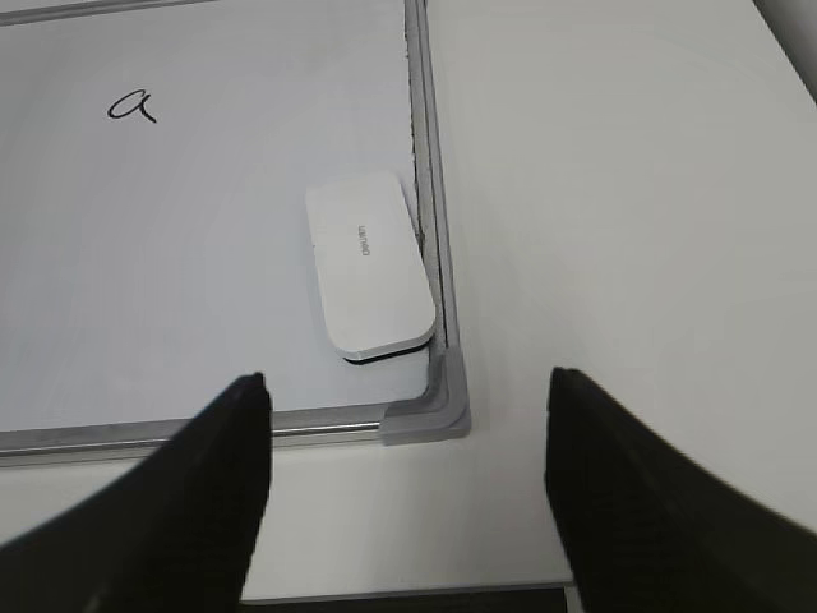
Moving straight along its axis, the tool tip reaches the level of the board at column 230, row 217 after 31.8 centimeters.
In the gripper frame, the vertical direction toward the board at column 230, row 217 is down.
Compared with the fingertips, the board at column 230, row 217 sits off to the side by 11.5 centimeters to the left.
